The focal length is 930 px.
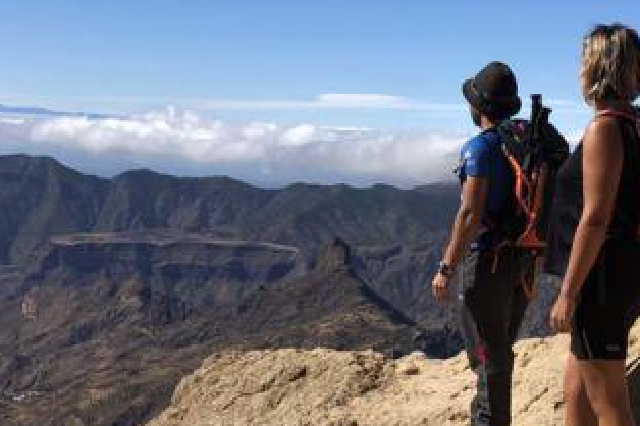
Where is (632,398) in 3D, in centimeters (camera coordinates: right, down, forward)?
(310, 183, 900)

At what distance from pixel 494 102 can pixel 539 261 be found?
158cm

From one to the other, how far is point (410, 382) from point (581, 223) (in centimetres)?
873

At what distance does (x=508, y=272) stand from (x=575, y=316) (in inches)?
115

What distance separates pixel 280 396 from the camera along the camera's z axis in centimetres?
1467

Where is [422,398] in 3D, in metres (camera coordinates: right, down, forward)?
(1.45, 2.59, 12.89)

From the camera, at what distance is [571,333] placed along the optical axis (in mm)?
5940

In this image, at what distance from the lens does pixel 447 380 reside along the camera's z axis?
43.9 ft

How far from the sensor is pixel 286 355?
1597cm

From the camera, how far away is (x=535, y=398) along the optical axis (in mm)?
10607

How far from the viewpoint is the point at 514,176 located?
831cm

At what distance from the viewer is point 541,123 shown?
8.27 metres

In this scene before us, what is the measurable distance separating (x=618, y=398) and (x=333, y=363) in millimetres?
9445

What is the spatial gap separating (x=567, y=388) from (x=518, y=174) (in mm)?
2559

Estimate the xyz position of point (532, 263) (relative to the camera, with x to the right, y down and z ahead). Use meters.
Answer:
(2.02, 0.48, 8.68)

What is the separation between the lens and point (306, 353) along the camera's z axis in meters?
16.0

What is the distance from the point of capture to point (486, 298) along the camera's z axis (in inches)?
348
